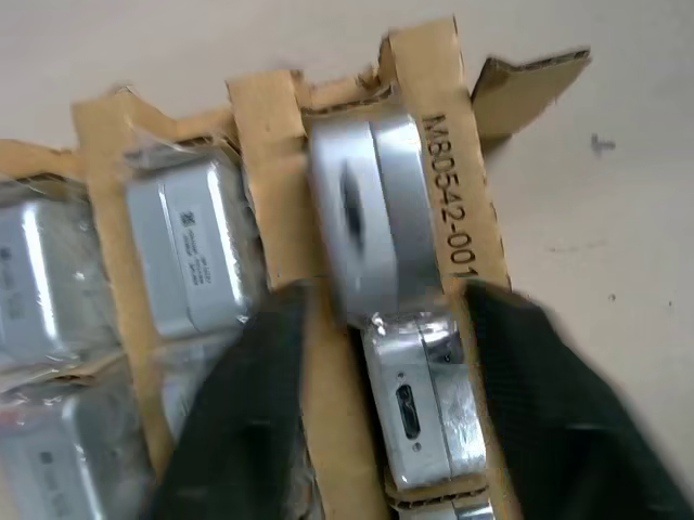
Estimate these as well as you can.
[request] How far away from the viewer does pixel [31, 270] sit in cm?
[reply] 10 cm
[request] Of pixel [142, 438] and pixel [576, 366], which lies nearer to the camera?
[reply] pixel [576, 366]
[request] Distance of pixel [357, 346] from camera < 4 cm?
[reply] no
[request] So how far away from us is pixel [321, 35] in this picture in cm?
[reply] 14 cm
[request] Estimate how far from the lens pixel [75, 198] is. Use cm.
[reply] 11 cm
[request] Camera-to-pixel [396, 82] range in cm?
[reply] 11 cm
